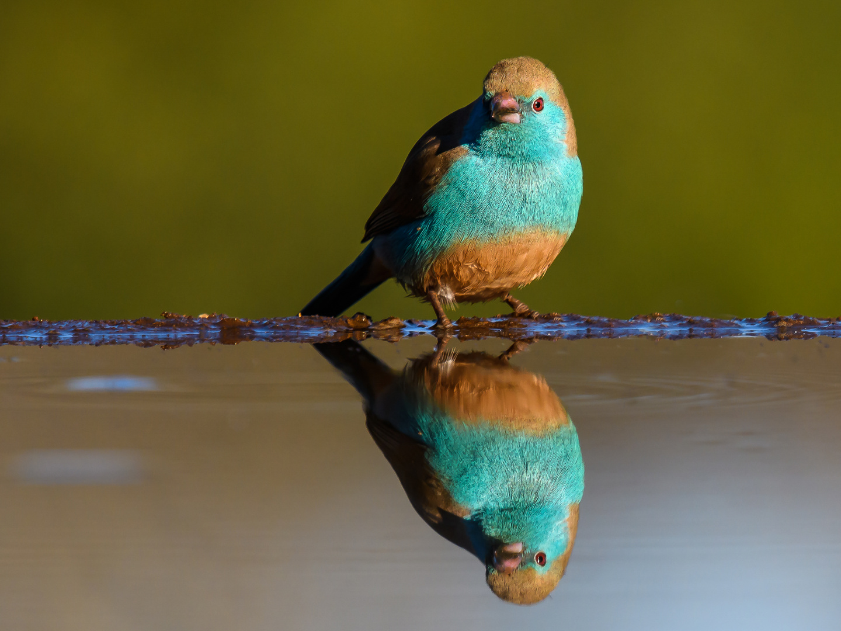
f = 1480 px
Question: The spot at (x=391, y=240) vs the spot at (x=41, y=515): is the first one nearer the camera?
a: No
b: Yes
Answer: a

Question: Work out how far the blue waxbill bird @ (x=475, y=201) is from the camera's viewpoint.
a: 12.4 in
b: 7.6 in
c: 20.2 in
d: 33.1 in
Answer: a

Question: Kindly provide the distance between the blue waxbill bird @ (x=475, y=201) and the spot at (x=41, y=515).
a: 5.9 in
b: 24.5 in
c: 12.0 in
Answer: a

